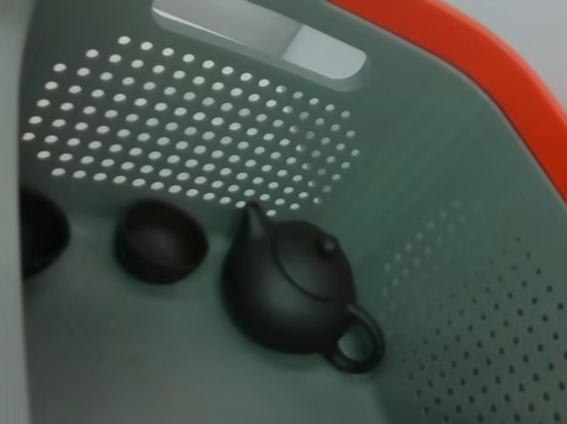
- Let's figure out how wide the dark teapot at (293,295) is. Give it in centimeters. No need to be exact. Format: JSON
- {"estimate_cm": 9}
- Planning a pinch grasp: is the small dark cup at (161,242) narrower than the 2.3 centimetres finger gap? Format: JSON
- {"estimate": false}
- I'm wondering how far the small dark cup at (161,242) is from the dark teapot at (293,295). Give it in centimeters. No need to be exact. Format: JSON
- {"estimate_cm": 7}
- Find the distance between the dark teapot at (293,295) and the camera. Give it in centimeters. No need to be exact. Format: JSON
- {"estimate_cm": 36}
